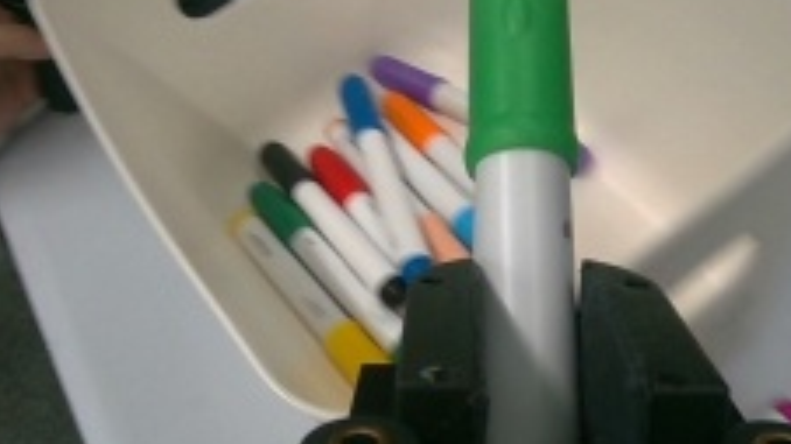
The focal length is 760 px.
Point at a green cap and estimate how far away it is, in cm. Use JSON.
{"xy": [519, 89], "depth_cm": 12.0}
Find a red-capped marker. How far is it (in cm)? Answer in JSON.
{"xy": [334, 173], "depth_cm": 37.4}
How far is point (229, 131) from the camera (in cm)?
38.8
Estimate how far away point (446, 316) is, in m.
0.089
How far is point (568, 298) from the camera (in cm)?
10.4
